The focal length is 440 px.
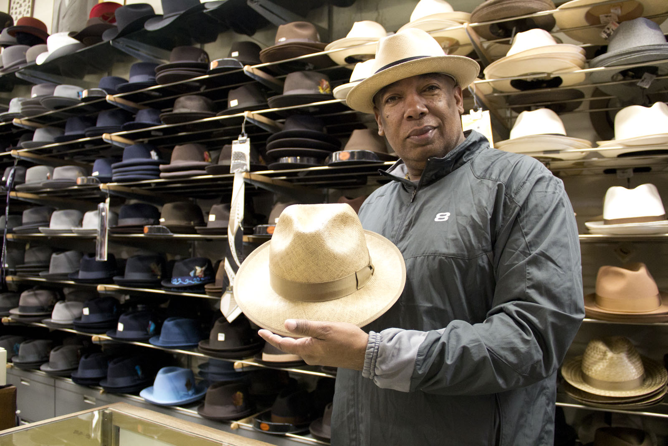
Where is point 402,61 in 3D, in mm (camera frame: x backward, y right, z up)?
(-1247, 194, 455)

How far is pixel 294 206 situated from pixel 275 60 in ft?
6.19

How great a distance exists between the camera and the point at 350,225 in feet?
3.60

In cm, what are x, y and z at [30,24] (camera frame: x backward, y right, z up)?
(-450, -310, 203)

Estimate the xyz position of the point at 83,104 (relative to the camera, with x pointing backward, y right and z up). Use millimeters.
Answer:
(-3746, -2128, 1006)

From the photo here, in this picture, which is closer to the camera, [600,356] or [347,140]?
[600,356]

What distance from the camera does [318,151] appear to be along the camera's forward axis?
8.68 ft

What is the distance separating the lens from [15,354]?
4.17 metres

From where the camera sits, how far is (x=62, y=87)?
3.81 m

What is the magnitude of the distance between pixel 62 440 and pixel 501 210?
4.38 feet

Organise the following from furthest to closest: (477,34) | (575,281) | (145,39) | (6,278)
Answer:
(6,278) > (145,39) > (477,34) > (575,281)

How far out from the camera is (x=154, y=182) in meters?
3.29

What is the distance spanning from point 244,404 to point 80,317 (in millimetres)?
1943

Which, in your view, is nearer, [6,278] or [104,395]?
[104,395]

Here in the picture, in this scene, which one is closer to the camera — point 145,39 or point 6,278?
point 145,39

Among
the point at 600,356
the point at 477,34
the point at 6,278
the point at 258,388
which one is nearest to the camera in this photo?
the point at 600,356

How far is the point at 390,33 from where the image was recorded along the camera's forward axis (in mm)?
2770

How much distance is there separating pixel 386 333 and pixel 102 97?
357cm

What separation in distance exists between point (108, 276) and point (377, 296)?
3409mm

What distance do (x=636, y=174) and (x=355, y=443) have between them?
1996 mm

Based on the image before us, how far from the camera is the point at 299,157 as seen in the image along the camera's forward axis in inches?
103

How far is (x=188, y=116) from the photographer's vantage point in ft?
10.1

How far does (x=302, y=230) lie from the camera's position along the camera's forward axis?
1062mm
